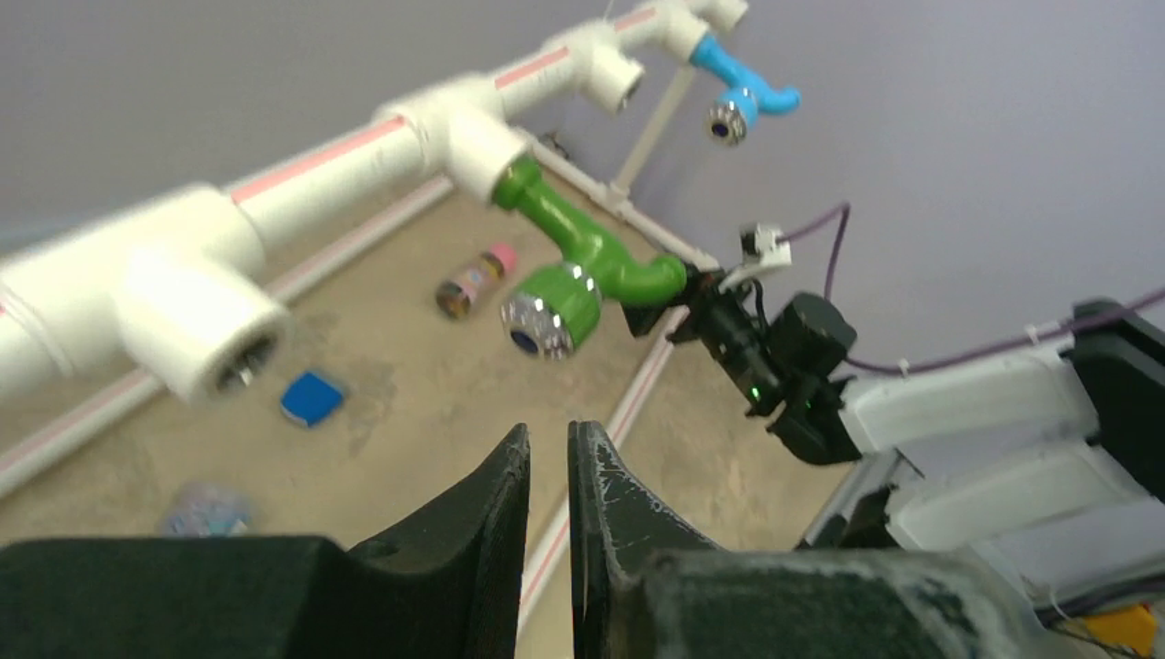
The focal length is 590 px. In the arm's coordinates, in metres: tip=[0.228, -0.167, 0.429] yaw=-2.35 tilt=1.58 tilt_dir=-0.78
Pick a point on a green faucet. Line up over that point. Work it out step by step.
Green faucet: at (551, 312)
Where the gripper would land: below the image
Offset right in the image ≈ 0.009 m
Offset up in the image ≈ 0.088 m
Image right, in the arm's axes = (cos(yaw), sin(yaw)) = (cos(-2.35), sin(-2.35)) = (-0.703, -0.711)
Image up, in the arm's axes = (-sin(yaw), cos(yaw)) = (0.711, -0.703)
Move = offset right × image right + offset up × image up = 0.009 × (-0.703, -0.711) + 0.088 × (0.711, -0.703) = (0.056, -0.068) m
New position = tip + move = (0.228, -0.167) + (0.056, -0.068) = (0.284, -0.235) m
Distance to move = √(0.056² + (-0.068)²) = 0.088 m
Lined up before the move (within 0.02 m)? 0.088 ≥ 0.02, so no
